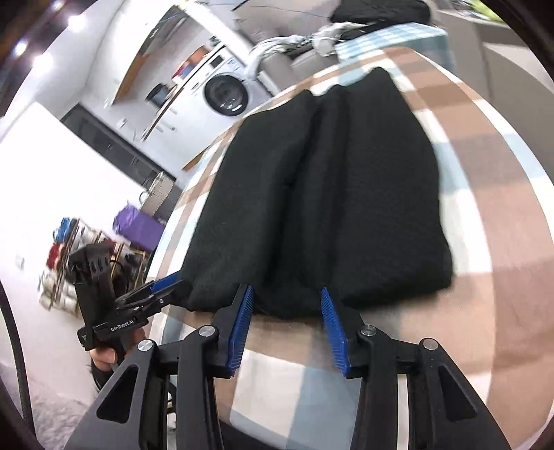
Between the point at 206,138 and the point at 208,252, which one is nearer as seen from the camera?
the point at 208,252

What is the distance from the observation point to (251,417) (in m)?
0.133

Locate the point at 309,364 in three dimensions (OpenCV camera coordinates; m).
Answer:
(0.020, 0.092, 0.135)

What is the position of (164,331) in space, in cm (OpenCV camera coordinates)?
(-18.6, 14.6, 27.4)

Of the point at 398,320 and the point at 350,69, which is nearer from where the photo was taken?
the point at 398,320

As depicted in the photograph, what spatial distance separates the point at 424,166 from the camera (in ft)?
0.434

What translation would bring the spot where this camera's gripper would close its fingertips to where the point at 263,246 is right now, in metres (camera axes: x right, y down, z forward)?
(-0.017, -0.030, 0.040)

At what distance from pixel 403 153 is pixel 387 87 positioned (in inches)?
5.32

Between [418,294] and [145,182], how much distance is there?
3.880 m

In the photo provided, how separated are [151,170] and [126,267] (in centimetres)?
226.4

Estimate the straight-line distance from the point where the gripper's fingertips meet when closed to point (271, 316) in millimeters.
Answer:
59

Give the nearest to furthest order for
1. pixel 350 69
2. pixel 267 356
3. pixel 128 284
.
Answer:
pixel 267 356, pixel 350 69, pixel 128 284

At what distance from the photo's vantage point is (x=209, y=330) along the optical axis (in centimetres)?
7.5

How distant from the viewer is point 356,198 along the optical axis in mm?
157

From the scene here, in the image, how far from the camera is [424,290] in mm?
107

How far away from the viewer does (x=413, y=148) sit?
14.4 cm

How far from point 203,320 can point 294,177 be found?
7.51 inches

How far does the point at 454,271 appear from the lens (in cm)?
10.4

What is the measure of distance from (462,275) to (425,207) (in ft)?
0.176

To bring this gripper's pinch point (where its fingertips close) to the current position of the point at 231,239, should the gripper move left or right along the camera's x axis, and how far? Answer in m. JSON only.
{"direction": "left", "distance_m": 0.052}

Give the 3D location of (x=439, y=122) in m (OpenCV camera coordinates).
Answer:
(0.170, -0.126, 0.154)

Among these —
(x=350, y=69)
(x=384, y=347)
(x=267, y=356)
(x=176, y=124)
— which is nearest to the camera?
(x=384, y=347)

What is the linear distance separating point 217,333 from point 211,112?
2603mm

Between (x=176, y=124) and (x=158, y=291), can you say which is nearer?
(x=158, y=291)

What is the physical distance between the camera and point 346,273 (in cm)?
13.5

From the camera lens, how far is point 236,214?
220 mm

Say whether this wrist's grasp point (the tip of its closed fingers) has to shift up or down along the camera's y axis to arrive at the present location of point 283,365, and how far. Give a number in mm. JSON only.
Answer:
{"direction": "down", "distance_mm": 63}
